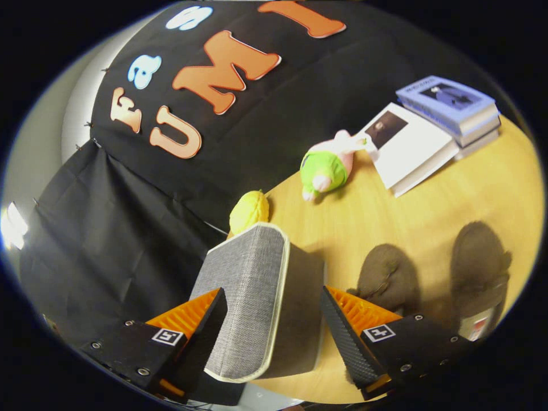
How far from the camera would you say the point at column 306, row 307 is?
roughly 9.6 in
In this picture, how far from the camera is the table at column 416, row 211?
roughly 10.0 in
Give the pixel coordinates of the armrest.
not in view
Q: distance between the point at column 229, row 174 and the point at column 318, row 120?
roughly 20.3 in
